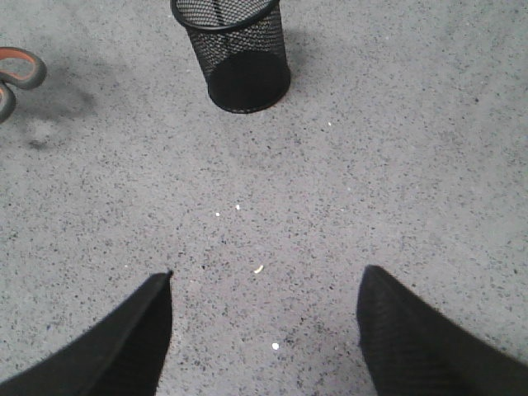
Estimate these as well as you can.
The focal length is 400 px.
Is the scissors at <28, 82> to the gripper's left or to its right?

left

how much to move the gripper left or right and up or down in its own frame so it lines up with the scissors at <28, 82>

left 0.212 m; up 0.032 m

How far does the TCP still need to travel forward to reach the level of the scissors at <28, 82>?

around 0.284 m

